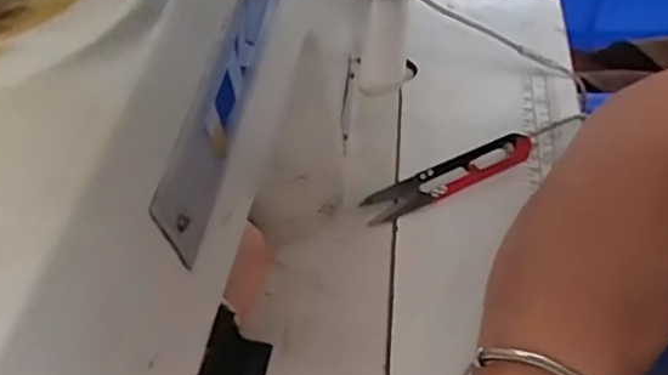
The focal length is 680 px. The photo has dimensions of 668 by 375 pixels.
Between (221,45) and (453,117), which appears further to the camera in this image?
(453,117)

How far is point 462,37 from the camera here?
1.442 ft

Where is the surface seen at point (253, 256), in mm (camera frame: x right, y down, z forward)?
(-43, 37, 357)

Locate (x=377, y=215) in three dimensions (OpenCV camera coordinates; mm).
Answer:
(24, 16, 382)

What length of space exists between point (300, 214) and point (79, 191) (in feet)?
0.814

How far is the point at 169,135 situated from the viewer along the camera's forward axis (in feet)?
0.495

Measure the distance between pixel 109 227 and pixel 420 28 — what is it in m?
0.361

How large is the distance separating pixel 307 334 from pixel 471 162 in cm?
14.1

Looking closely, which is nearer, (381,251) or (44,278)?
(44,278)

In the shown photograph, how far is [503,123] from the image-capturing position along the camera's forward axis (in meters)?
0.430

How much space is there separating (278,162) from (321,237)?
55mm

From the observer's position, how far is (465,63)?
0.471 m

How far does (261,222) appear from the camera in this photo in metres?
0.358

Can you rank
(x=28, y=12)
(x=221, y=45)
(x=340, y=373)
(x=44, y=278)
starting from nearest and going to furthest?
(x=44, y=278) < (x=28, y=12) < (x=221, y=45) < (x=340, y=373)

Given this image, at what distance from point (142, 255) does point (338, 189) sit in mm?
243

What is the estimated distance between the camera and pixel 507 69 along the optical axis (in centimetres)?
45.0

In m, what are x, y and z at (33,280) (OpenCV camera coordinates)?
(-0.050, 0.015, 0.111)

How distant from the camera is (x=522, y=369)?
0.858 ft

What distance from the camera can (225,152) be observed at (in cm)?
17.6

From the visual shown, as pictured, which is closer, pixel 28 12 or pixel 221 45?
pixel 28 12

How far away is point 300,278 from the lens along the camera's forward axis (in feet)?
1.185

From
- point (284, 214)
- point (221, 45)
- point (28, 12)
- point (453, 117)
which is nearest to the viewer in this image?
point (28, 12)

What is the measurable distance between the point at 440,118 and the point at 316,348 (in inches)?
7.15
